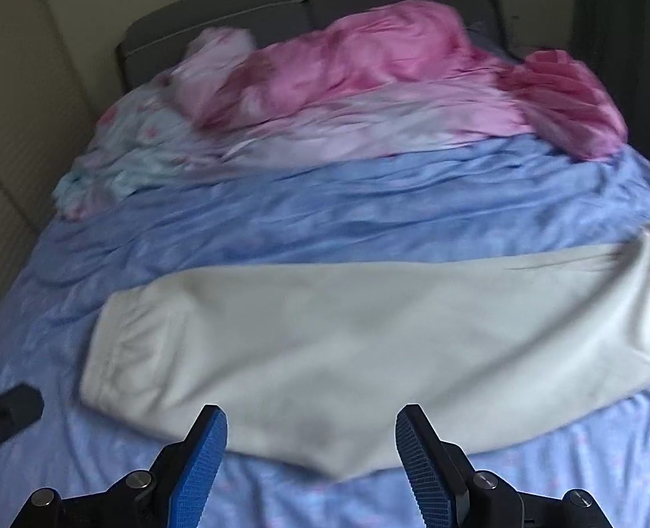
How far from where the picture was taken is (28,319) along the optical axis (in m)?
0.496

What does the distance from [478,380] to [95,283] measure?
583 millimetres

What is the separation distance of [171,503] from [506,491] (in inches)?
3.10

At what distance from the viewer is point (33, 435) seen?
1.163 ft

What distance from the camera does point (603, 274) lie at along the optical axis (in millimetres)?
405

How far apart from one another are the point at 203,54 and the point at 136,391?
884 millimetres

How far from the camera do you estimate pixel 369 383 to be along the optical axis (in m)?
0.350

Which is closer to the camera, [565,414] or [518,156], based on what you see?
[565,414]

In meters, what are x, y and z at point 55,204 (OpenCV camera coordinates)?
(-0.764, -0.202, 0.780)

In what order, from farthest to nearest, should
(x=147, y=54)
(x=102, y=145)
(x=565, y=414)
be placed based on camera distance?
(x=147, y=54) > (x=102, y=145) > (x=565, y=414)

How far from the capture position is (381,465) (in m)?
0.284

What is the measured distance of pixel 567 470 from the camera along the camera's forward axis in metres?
0.261

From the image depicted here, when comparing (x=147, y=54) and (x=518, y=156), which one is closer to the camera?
(x=518, y=156)

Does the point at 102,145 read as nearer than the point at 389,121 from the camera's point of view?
No

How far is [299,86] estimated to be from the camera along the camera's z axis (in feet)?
2.071

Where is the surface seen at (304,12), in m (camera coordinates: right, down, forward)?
(-0.075, -1.150, 1.289)

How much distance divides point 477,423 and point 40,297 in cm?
77.0

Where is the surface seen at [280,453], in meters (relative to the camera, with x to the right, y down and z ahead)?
(-0.044, 0.186, 0.307)

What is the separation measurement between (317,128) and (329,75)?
143mm

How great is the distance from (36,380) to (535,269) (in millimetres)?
793

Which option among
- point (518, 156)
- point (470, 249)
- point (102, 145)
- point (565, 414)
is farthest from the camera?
point (102, 145)

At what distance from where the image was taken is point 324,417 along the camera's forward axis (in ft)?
1.076

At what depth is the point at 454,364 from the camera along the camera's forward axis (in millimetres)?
355
